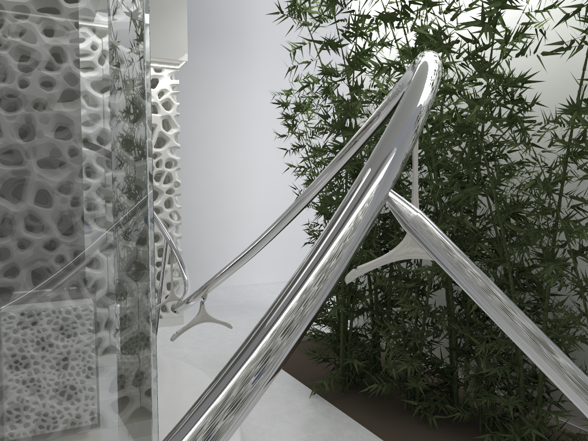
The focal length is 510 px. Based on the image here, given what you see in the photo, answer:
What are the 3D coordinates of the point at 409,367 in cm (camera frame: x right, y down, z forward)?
(81, 103, 355)

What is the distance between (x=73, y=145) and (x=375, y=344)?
3.56 meters

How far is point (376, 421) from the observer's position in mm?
3669

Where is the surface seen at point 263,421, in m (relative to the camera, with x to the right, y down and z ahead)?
(-0.22, 1.41, 3.57)

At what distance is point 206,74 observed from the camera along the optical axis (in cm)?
861

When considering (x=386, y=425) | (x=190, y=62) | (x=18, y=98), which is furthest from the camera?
(x=190, y=62)

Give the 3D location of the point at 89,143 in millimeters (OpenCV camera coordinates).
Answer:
(-563, -211, 1404)

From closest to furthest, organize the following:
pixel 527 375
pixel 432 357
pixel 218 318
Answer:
pixel 527 375 < pixel 432 357 < pixel 218 318

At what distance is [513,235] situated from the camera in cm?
329

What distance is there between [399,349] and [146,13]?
9.53 ft

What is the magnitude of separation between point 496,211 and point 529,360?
135 cm

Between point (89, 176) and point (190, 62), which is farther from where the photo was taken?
point (190, 62)

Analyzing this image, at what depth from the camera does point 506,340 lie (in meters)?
3.24

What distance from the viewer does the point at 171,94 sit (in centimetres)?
613

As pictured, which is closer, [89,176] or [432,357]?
[89,176]

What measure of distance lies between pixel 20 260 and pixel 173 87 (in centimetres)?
527

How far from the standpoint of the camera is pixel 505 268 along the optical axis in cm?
336

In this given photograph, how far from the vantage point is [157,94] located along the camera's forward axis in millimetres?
6065

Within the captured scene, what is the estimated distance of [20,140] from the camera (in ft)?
4.36

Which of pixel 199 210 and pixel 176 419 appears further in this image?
pixel 199 210

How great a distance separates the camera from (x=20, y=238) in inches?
52.7

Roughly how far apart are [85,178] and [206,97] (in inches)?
297

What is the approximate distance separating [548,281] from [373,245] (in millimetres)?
1492
